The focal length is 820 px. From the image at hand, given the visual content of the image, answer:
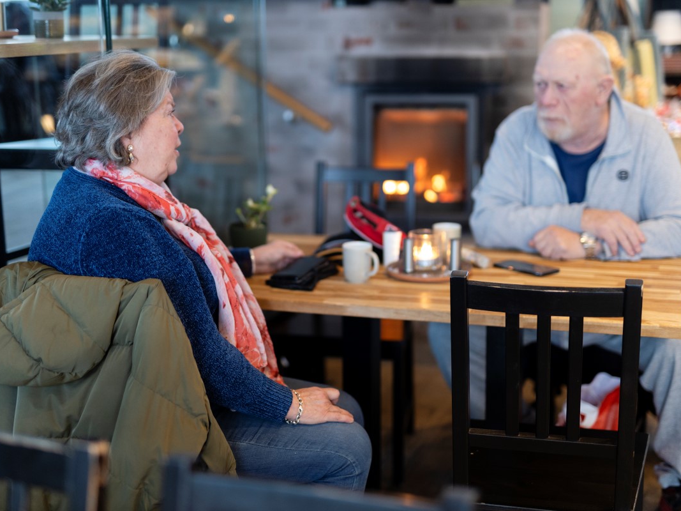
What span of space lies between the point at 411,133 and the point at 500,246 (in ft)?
7.04

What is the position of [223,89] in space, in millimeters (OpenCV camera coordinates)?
(-427, -603, 2981)

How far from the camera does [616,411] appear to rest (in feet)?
6.66

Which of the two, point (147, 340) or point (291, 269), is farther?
point (291, 269)

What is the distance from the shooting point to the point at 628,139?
7.50ft

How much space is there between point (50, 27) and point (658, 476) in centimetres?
186

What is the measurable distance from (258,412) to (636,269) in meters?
1.06

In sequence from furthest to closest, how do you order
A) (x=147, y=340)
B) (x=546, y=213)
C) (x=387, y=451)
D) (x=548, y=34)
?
(x=548, y=34), (x=387, y=451), (x=546, y=213), (x=147, y=340)

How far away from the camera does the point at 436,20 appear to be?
4.16 metres

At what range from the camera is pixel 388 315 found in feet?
5.97

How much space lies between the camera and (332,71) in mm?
4351

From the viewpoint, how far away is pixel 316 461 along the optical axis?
1.60 m

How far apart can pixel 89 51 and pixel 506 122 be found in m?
1.22

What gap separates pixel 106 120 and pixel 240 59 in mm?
1530

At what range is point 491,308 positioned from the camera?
141 centimetres

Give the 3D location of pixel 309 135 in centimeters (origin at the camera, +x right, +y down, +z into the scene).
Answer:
(-17, -66, 448)

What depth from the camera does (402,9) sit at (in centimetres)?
418

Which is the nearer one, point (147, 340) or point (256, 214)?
point (147, 340)

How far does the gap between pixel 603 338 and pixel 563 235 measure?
296mm

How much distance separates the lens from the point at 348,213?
2260 mm

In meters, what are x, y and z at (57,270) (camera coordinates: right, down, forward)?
(-0.53, 0.03, 1.53)

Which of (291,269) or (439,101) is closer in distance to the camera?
(291,269)

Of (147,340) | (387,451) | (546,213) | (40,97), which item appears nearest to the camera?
(147,340)
